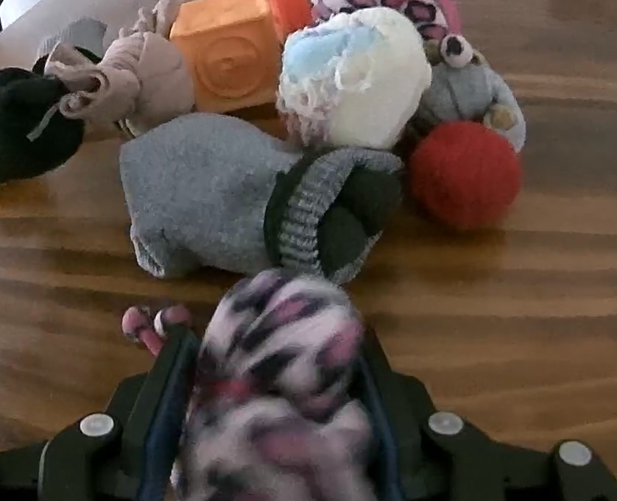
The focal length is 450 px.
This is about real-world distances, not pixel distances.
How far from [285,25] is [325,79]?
0.157 m

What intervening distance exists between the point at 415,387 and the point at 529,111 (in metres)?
0.177

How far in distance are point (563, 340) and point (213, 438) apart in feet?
0.372

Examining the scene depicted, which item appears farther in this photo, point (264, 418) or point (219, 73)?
point (219, 73)

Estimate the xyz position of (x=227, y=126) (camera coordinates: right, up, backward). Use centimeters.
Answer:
(-2.9, 4.4, -15.4)

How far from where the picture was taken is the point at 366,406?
92 millimetres

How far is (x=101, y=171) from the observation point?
0.225 m

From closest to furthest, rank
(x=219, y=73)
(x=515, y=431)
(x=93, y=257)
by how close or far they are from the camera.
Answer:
(x=515, y=431), (x=93, y=257), (x=219, y=73)

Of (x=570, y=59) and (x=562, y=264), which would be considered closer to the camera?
(x=562, y=264)

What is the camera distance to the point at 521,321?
13.8 centimetres

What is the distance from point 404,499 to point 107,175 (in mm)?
214

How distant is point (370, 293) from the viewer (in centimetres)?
15.4

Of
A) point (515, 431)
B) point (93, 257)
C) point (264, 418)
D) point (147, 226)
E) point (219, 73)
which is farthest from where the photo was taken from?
point (219, 73)

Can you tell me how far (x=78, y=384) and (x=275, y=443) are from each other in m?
0.101

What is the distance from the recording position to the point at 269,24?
20.5cm

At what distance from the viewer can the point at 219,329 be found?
10.9cm

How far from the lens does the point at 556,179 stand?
175 mm

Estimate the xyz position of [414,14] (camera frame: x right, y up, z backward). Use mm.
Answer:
(48, 101, -173)

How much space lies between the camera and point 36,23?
501 millimetres

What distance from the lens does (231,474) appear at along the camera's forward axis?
3.03 inches

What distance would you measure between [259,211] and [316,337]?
1.94 inches

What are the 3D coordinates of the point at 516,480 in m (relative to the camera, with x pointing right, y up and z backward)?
(0.038, -0.042, -0.068)

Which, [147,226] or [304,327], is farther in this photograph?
[147,226]
